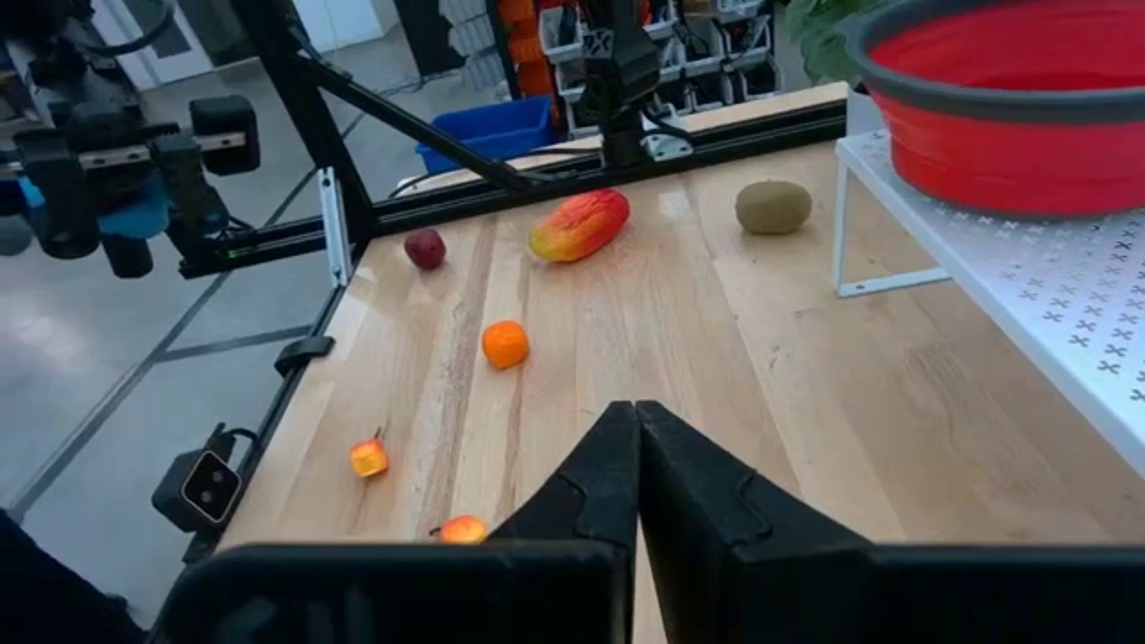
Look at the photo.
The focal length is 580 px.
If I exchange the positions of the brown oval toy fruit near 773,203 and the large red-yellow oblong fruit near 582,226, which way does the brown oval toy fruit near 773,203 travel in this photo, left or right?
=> left
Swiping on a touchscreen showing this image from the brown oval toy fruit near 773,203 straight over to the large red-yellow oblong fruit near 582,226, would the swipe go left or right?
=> left
